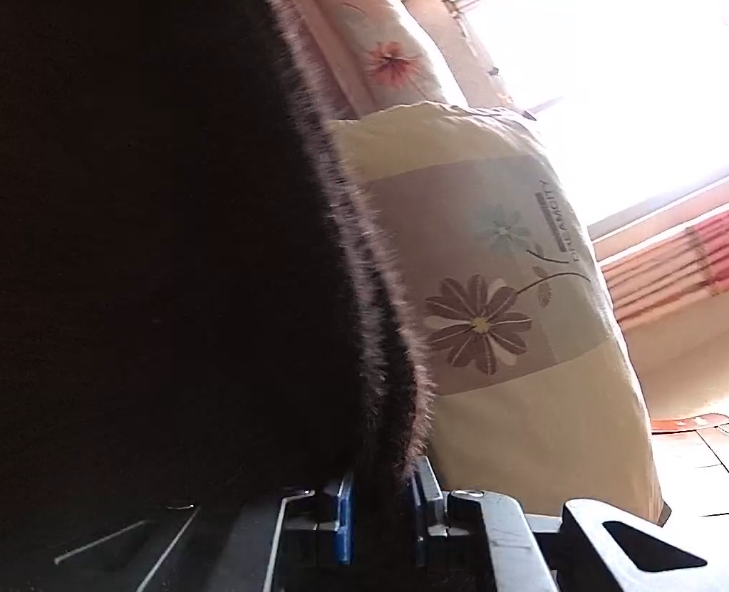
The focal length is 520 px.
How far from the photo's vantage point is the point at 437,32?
243.6 centimetres

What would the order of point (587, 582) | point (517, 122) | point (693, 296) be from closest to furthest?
point (587, 582)
point (517, 122)
point (693, 296)

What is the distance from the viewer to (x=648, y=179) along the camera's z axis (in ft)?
7.663

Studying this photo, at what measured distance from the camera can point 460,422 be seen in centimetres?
51.5

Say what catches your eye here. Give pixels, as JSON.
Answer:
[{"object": "dark garment", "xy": [79, 199]}]

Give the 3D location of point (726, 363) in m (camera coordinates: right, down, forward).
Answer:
(1.525, 0.252, 1.847)

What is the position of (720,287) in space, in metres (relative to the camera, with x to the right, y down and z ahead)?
(1.699, -0.080, 2.127)

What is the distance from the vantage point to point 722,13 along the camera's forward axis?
2087 mm

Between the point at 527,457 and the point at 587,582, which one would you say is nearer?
the point at 587,582

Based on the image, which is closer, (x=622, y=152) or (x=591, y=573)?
(x=591, y=573)

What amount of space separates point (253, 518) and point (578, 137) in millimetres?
2698

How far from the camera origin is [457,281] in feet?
1.753

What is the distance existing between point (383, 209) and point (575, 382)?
27.8 centimetres

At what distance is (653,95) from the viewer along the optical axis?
2279 millimetres

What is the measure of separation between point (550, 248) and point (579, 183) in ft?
6.891

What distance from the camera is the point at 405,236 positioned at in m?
0.543

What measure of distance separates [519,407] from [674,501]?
84.6cm

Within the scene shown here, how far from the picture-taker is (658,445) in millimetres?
1357
